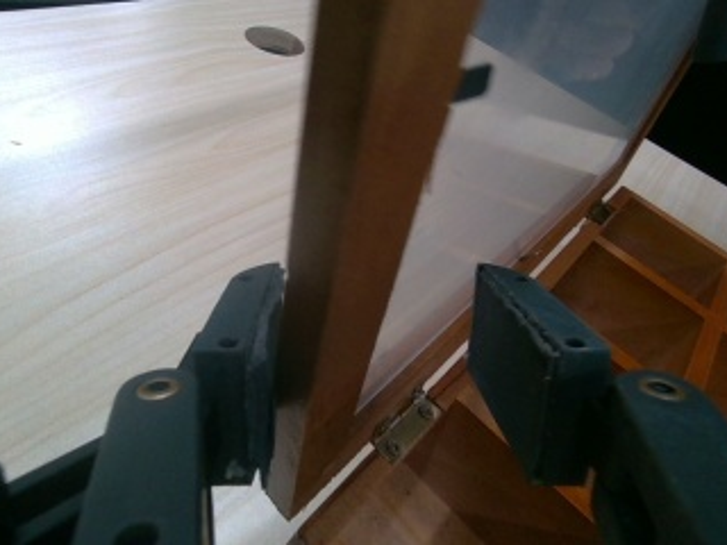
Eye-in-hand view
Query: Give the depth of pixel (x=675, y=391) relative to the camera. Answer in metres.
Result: 0.068 m
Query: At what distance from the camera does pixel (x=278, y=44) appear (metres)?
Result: 0.394 m
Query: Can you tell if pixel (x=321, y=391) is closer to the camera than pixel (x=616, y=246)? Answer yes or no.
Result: yes
